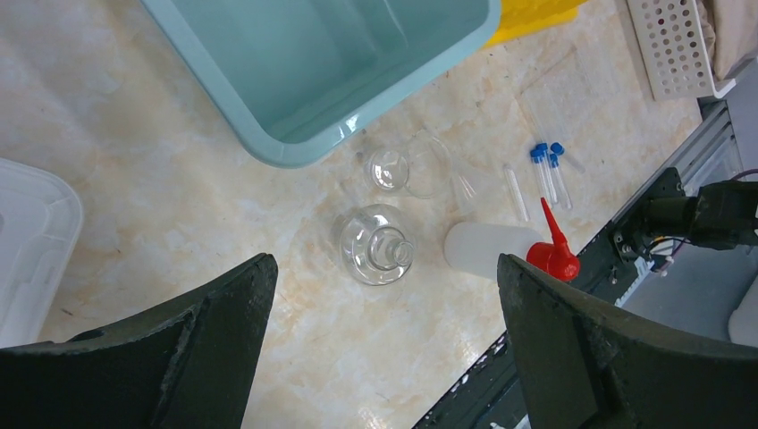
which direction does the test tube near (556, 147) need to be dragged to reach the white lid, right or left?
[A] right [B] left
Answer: B
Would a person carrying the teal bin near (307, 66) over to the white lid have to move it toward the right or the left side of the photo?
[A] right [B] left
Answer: B
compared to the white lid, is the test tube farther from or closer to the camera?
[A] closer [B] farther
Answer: B
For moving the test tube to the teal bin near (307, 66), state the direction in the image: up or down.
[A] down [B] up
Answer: B
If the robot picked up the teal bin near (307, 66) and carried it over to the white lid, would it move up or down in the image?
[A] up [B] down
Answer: B
